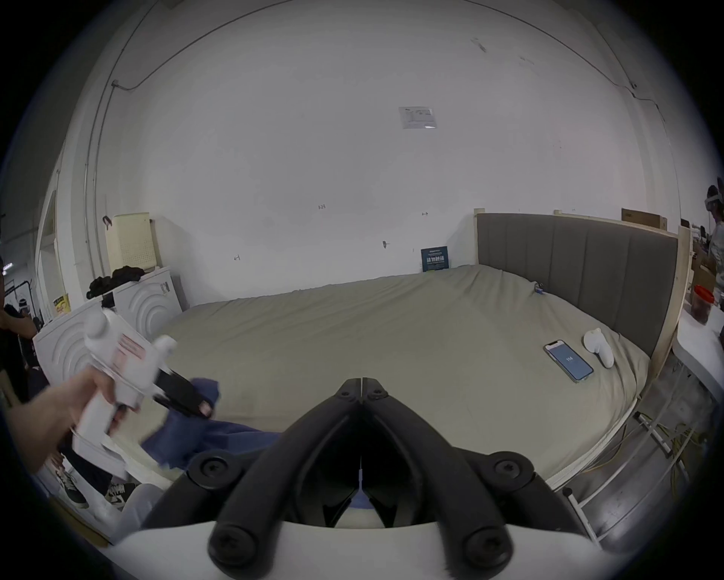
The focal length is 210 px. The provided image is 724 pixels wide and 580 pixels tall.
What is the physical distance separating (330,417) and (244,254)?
4.784 ft

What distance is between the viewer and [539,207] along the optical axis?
1.160 metres

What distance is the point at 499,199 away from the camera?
116.4 centimetres

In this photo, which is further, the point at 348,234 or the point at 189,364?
the point at 348,234

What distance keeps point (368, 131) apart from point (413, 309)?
3.524 ft

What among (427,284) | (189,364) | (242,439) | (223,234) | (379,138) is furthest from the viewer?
(223,234)

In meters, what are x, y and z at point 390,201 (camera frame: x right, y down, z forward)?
(0.167, -0.528, 1.194)

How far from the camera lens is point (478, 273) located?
37.93 inches

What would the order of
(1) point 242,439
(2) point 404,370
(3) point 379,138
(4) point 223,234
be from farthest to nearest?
1. (4) point 223,234
2. (3) point 379,138
3. (2) point 404,370
4. (1) point 242,439

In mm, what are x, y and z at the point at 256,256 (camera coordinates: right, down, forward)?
(-693, -218, 1285)

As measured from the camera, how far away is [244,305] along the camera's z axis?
3.609ft

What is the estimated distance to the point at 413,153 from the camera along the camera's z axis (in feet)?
3.598

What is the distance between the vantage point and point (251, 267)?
51.36 inches

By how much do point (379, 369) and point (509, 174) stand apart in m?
1.512

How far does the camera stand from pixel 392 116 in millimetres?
1017

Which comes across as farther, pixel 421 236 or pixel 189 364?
pixel 421 236

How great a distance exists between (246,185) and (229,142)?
0.376 meters

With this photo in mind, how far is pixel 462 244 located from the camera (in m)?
1.268

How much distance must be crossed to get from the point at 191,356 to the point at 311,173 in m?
1.126

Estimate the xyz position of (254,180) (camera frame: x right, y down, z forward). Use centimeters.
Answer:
(-68.1, -69.5, 113.2)

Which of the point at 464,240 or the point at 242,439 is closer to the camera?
the point at 242,439

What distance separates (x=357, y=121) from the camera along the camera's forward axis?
1.029m

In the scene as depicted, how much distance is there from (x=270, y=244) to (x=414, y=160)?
1034mm
